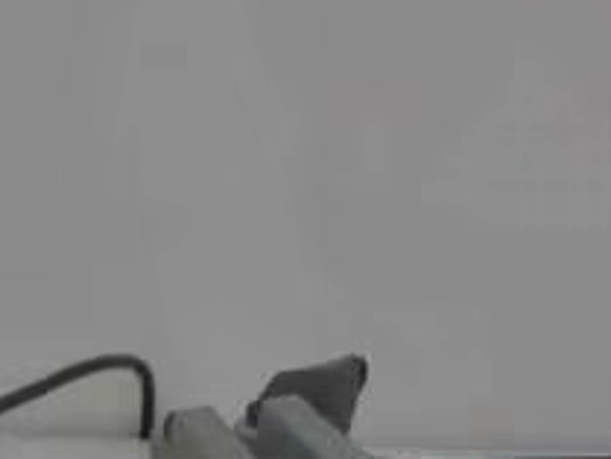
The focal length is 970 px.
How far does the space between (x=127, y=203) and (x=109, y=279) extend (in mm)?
42

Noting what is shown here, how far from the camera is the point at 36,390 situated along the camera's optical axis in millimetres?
506

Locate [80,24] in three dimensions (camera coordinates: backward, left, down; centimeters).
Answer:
(-54.3, 11.5, -10.9)

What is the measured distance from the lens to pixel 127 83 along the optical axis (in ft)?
1.787

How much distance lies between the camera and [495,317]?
543mm

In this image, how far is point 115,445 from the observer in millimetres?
557

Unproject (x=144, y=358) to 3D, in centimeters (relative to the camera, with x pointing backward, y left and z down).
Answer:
(-56.1, 8.3, 6.8)

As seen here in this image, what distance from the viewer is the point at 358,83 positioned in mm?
534

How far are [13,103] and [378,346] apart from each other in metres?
0.232

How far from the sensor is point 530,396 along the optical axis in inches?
21.54

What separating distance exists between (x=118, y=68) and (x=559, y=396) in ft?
0.991

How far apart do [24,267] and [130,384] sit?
83 millimetres

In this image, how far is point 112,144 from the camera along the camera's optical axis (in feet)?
1.802

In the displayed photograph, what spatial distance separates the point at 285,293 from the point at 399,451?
110 millimetres

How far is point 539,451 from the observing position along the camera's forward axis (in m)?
0.551

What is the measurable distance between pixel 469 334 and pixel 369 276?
2.56 inches

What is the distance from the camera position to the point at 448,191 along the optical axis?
537 mm

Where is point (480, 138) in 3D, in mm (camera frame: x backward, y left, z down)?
(-532, -97, -50)
